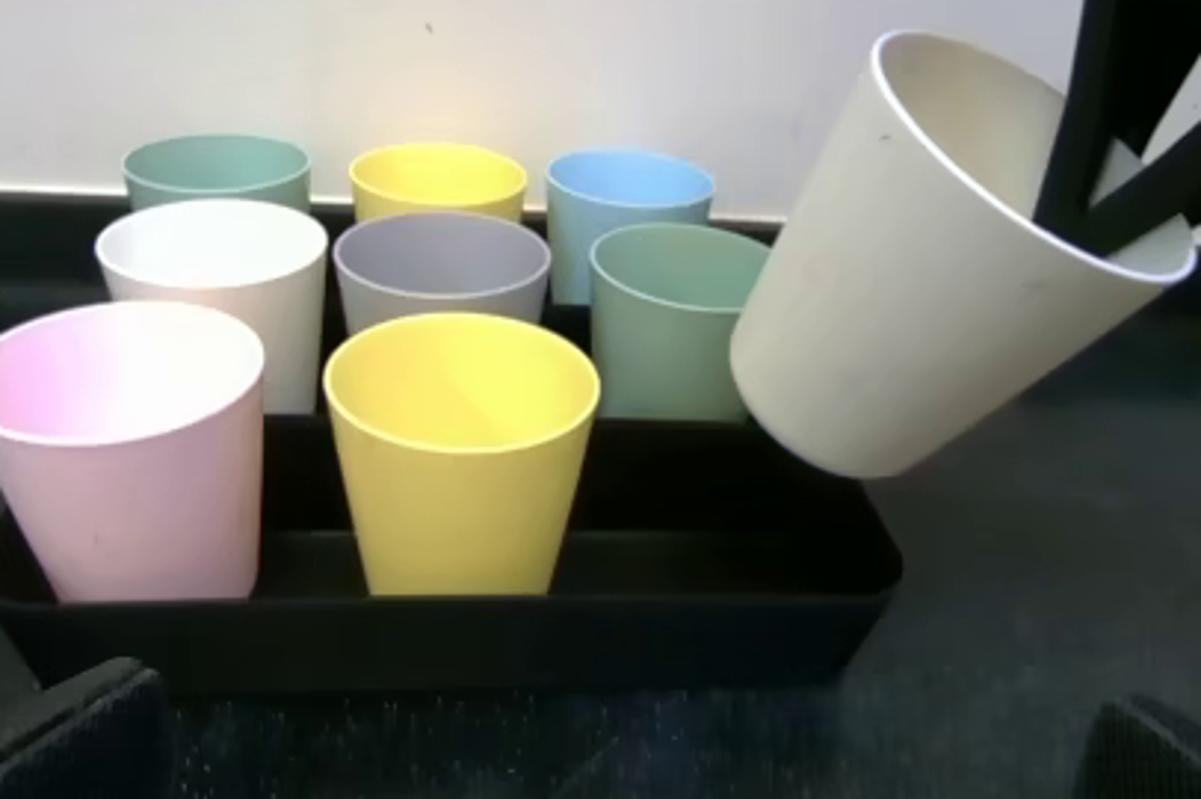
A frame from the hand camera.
Operator: Which appears later when sweeping across the photo from right to left, the pink cup at 110,392 or the yellow cup at 459,392?
Robot: the pink cup
Operator: If the pink cup at 110,392 slid sideways at a constant speed, which way, right or left, would get it out of the photo sooner?
Robot: left
